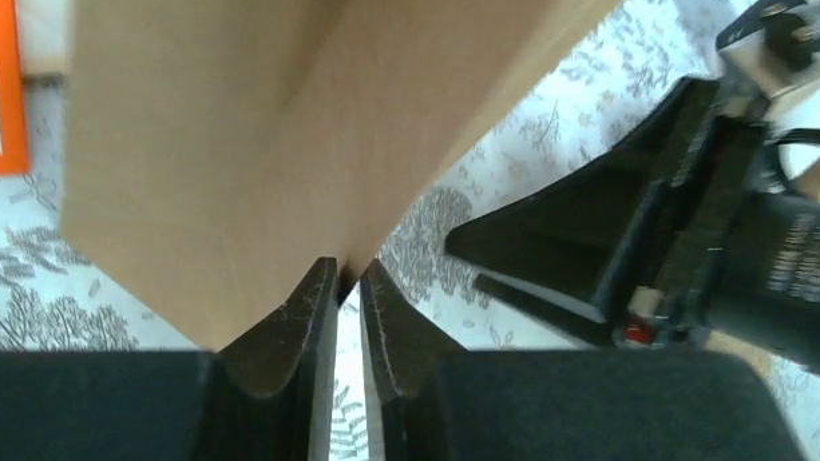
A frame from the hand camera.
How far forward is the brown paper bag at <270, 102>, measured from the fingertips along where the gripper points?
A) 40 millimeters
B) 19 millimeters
A) 40 millimeters
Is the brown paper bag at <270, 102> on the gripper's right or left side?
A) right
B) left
B) left
